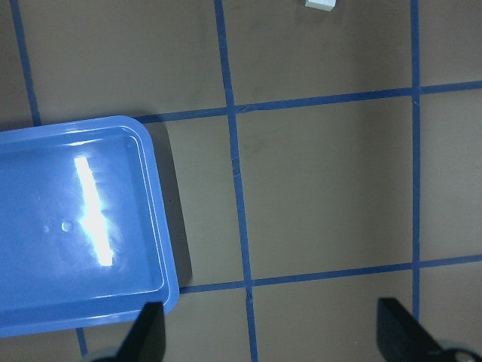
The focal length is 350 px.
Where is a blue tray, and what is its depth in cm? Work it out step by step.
Location: (86, 253)
Edge pixels: (64, 123), (91, 325)
Size in pixels = sqrt((91 - 64)**2 + (325 - 123)**2) = 204 px
True size ~ 26.4 cm
Depth = focal length * true size / size in pixels = 350 * 26.4 / 204 = 45.3 cm
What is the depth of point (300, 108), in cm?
44.6
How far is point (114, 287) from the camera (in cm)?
48.6
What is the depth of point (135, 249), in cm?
47.6
